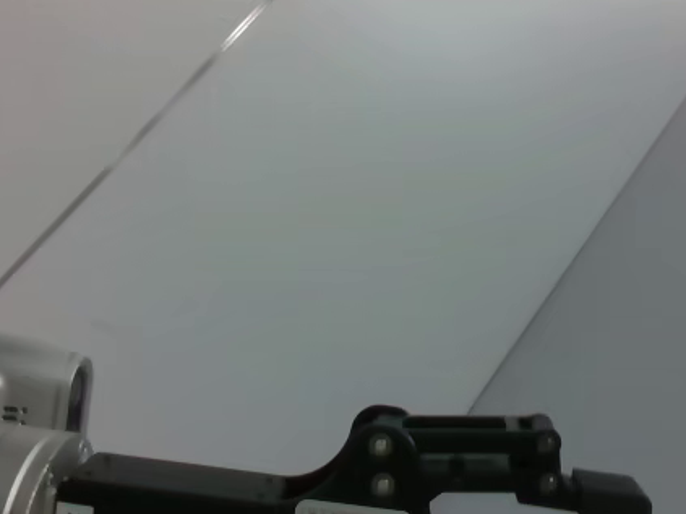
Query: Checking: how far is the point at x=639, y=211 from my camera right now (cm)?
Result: 91.6 centimeters
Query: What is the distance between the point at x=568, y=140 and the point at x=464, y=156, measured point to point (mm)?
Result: 124 millimeters
